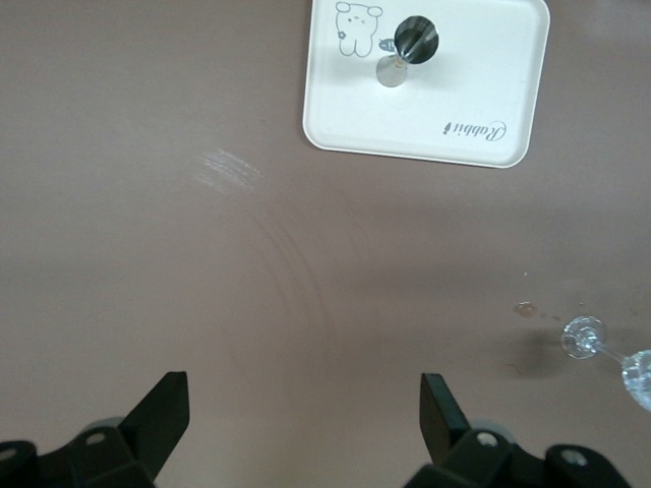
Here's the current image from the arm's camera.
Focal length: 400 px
> how far is the bottle @ 414,40 from the tray @ 478,90 in real life
Report lengths in centimeters.
Approx. 16.7 cm
> Depth reading at the bottle @ 414,40? Report lengths in centimeters.
Approx. 40.2 cm
> How far off is the point at 295,192 from the point at 55,70? Report lengths in centimeters.
Approx. 33.4 cm
> How far into the scene is the tray @ 478,90, counting from the camera? Report lengths in centimeters.
Approx. 52.5 cm
> depth of the point at 295,192
Report lengths in centimeters.
Approx. 53.5 cm
> Estimate the real-world distance between the point at 575,273 and the point at 108,458. Report lengths in centimeters.
Approx. 64.6 cm
